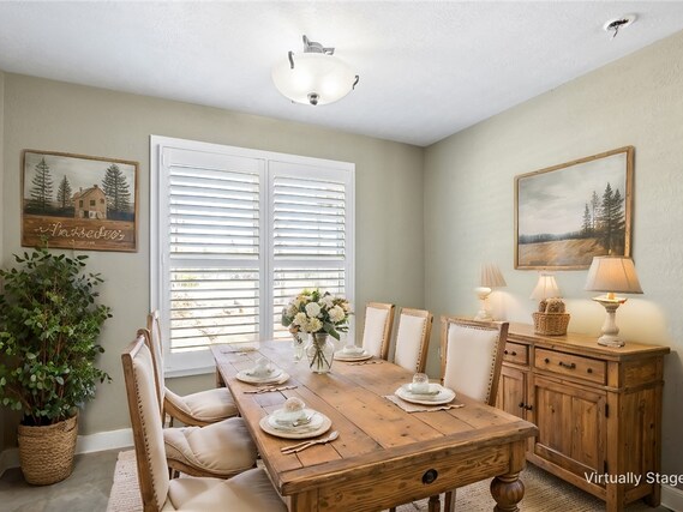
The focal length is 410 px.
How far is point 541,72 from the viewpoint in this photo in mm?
2847

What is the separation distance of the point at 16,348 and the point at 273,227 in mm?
1996

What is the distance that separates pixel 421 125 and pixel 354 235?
1.22m

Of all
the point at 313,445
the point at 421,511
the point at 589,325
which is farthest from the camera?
the point at 589,325

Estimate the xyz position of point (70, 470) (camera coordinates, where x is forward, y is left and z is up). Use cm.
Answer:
(268, 180, -142)

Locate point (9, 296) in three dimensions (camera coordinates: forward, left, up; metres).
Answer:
(2.71, 2.23, -0.27)

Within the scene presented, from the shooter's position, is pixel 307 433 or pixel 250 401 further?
pixel 250 401

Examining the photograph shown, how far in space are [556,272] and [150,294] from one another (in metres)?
3.10

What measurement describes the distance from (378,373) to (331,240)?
6.25 feet

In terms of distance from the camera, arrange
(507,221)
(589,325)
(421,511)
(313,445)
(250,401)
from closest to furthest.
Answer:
(313,445) → (250,401) → (421,511) → (589,325) → (507,221)

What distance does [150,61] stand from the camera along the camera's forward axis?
269 cm

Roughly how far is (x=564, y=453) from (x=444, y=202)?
97.5 inches

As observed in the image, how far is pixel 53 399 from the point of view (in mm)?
2592

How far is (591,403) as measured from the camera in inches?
91.6

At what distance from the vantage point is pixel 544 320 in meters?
2.70

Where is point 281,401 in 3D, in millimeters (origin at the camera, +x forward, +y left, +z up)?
(1810, 267, -644)

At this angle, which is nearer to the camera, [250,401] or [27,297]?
[250,401]

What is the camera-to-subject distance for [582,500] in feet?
7.95

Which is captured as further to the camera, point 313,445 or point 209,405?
point 209,405

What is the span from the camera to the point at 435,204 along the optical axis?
4346 millimetres

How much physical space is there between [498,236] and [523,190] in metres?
0.45

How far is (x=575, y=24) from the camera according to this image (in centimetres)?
229

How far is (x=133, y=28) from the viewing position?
2.31 metres
